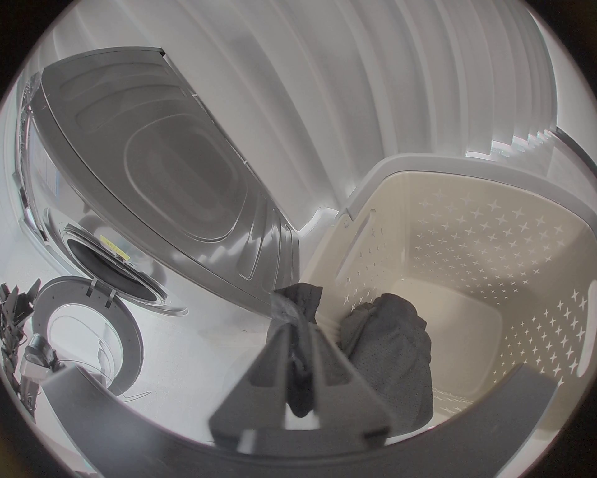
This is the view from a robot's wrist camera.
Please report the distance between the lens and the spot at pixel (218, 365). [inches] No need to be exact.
19 inches
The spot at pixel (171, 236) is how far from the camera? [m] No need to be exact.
0.19 meters
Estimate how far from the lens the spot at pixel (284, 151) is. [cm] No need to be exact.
52 centimeters
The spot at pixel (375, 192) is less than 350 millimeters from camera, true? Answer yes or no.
yes
